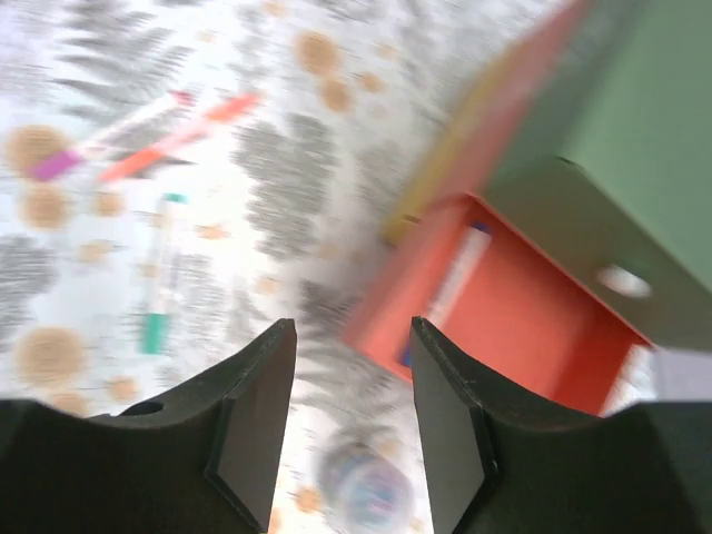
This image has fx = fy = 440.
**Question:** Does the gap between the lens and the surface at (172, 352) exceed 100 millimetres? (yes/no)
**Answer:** yes

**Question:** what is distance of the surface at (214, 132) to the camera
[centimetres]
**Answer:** 35.5 centimetres

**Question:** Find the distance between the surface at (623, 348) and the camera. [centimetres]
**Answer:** 32.4 centimetres

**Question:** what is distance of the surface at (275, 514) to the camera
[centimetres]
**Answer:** 35.1 centimetres

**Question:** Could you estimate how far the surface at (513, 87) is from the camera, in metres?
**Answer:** 0.314 metres

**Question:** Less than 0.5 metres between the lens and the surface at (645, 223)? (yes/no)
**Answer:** yes

